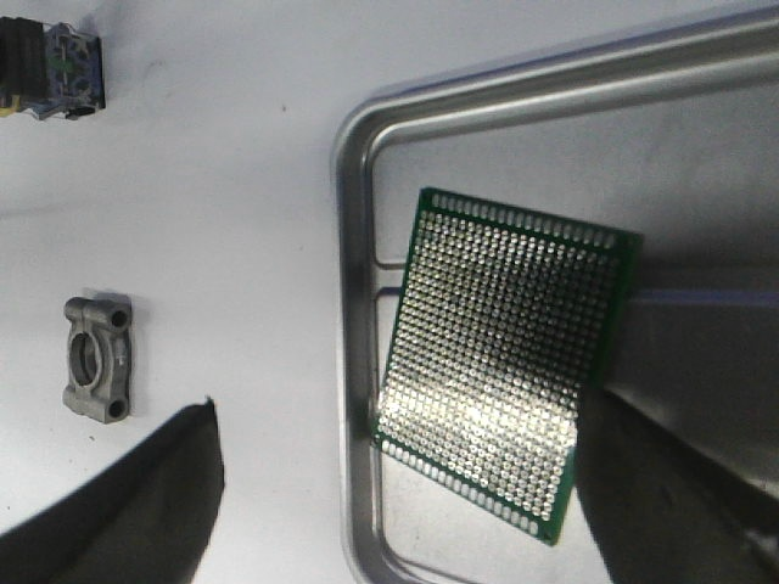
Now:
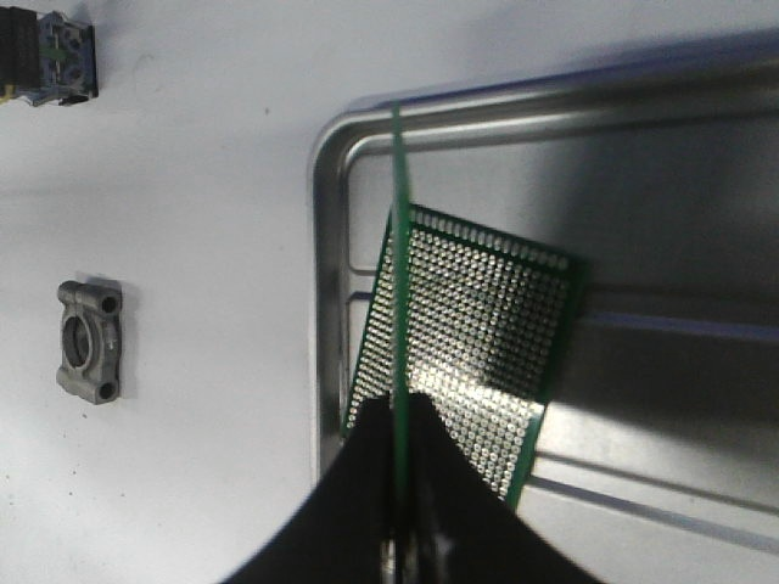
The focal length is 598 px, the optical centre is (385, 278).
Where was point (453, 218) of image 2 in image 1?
[488, 202]
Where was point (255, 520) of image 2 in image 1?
[278, 537]
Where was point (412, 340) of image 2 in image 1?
[446, 333]
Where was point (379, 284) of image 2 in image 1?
[409, 277]
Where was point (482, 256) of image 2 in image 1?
[521, 239]
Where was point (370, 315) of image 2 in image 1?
[400, 311]
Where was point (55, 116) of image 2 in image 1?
[61, 130]
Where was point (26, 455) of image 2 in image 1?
[29, 484]
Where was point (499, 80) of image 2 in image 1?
[532, 58]
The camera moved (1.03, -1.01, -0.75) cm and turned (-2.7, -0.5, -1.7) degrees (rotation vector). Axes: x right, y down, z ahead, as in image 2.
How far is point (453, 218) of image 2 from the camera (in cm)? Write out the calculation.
In image 1: (488, 202)
Lens distortion: small
Corrected for the turn = (488, 202) rotated by (2.7, 0.5, 1.7) degrees = (497, 176)
Parallax in x = 497 - 453 = 44 px
Pixels from centre = 497 - 385 = 112 px
Depth = (focal length * move right - pixels from centre * move ahead) / parallax = (598 * 1.03 - 112 * (-0.75)) / 44 = (615.94 - (-84)) / 44 = 699.94 / 44 = 15.9 cm
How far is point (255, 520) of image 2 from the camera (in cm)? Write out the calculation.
In image 1: (278, 537)
Lens distortion: small
Corrected for the turn = (278, 537) rotated by (2.7, 0.5, 1.7) degrees = (278, 501)
Parallax in x = 278 - 255 = 23 px
Pixels from centre = 278 - 385 = -107 px
Depth = (focal length * move right - pixels from centre * move ahead) / parallax = (598 * 1.03 - (-107) * (-0.75)) / 23 = (615.94 - 80.25) / 23 = 535.69 / 23 = 23.3 cm
